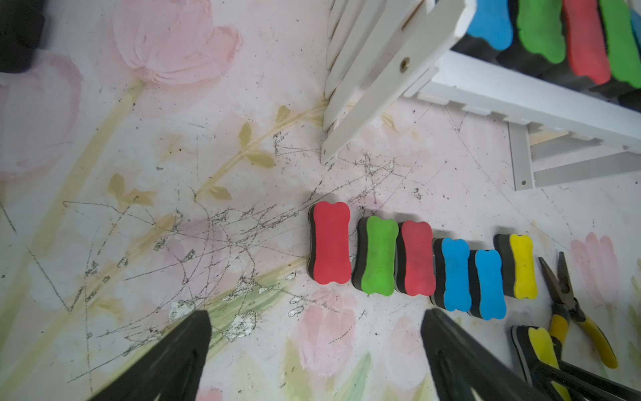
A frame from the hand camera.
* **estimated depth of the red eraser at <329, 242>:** 0.211 m
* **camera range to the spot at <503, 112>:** 0.131 m
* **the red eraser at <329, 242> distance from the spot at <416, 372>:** 0.163 m
